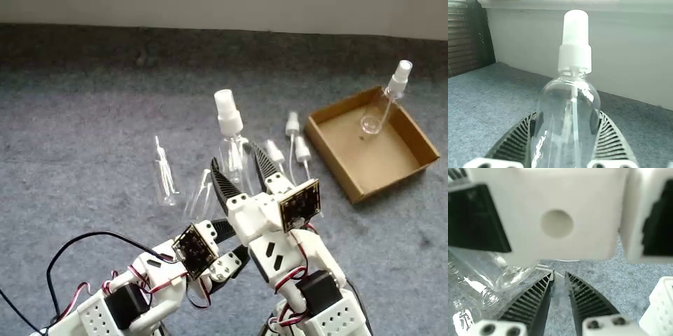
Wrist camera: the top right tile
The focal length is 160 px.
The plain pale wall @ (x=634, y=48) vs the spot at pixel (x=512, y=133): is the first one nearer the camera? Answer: Nope
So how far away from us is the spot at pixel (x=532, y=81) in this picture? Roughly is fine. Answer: 58cm
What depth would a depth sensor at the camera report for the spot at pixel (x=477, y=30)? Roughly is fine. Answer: 65cm
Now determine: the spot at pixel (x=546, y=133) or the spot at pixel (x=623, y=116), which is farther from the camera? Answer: The spot at pixel (x=623, y=116)
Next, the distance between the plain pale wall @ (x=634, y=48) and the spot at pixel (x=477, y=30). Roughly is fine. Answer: 61cm
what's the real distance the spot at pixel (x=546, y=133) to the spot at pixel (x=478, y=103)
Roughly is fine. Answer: 42cm
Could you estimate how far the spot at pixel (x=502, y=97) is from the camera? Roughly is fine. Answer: 49cm
